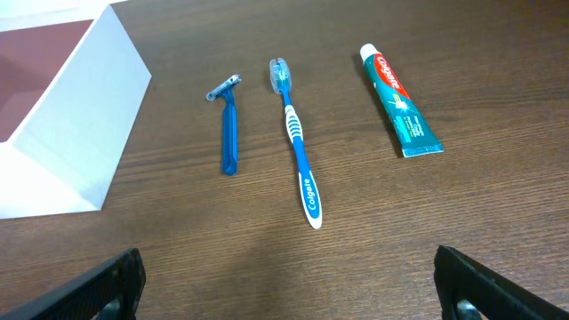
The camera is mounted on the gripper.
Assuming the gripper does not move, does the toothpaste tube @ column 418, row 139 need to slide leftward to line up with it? yes
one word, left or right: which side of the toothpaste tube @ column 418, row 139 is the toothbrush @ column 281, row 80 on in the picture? left
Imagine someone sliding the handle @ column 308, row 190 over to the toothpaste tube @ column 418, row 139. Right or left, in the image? right
